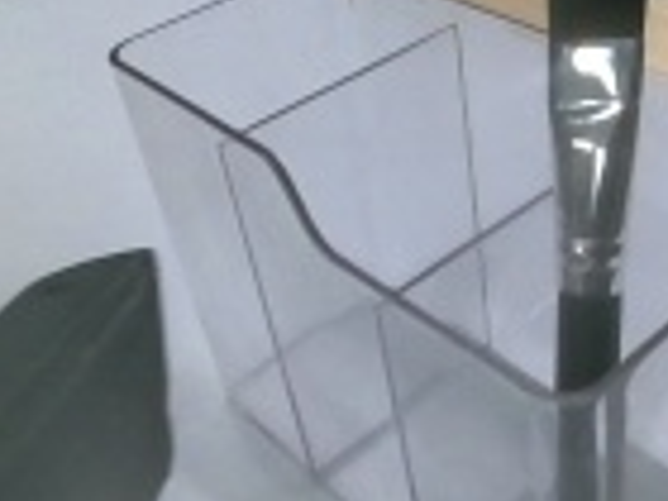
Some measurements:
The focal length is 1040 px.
How much distance separates the camera from pixel (102, 245)?
A: 13.4 inches
B: 19.2 inches
C: 9.4 inches
D: 6.6 inches
A: 13.4 inches
How much distance separates the camera from pixel (31, 40)?
A: 18.8 inches
B: 28.5 inches
C: 65.4 inches
D: 43.2 inches
A: 18.8 inches
How much distance separates the camera from pixel (159, 155)?
A: 8.7 inches
B: 3.1 inches
C: 4.3 inches
D: 6.1 inches
A: 8.7 inches
How much distance separates the camera from pixel (283, 360)?
A: 14.6 inches
B: 5.3 inches
C: 3.2 inches
D: 8.8 inches
D: 8.8 inches
How much distance separates the camera from pixel (355, 455)?
A: 6.0 inches
B: 8.5 inches
B: 8.5 inches
How much distance separates the camera from pixel (603, 283)?
A: 1.6 inches
B: 3.4 inches
C: 7.2 inches
D: 0.8 inches
C: 7.2 inches
Estimate how far from the lens pixel (579, 331) is.
A: 7.2 inches
B: 4.1 inches
C: 2.3 inches
D: 1.3 inches
A: 7.2 inches
